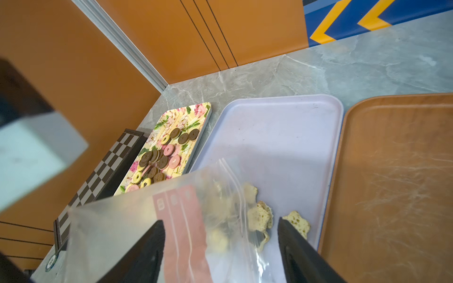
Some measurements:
### Suppose a robot drags the wooden tray @ (387, 233) a little to the right. Relative to the image, is that toward the centre or away from the centre?
Away from the centre.

### As a diptych made by cutting this image in two, which panel shows the part of the wooden tray @ (387, 233), left or right?
Right.

